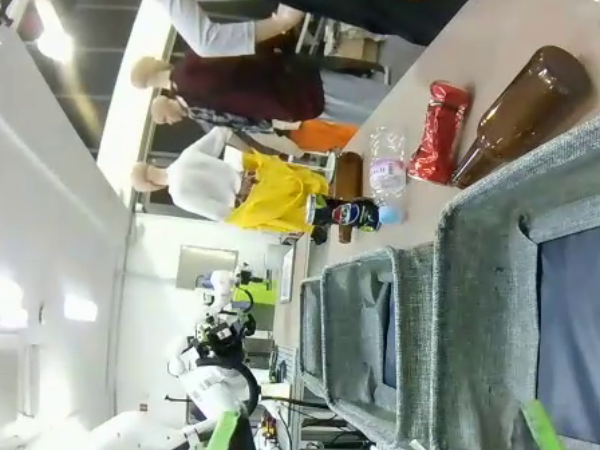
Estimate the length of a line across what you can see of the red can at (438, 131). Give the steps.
True span: about 4.6 cm
Edge pixels: (423, 128), (459, 137)
Span in pixels = sqrt((459 - 423)^2 + (137 - 128)^2) = 37 px
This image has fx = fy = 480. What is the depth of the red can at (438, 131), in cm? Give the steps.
Distance = focal length * true span / span in pixels = 480 * 4.6 / 37 = 59.7 cm
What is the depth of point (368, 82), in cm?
243.7
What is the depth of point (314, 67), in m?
2.314
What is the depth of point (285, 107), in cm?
229.3
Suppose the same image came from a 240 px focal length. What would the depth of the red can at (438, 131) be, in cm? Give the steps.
Distance = focal length * true span / span in pixels = 240 * 4.6 / 37 = 29.8 cm
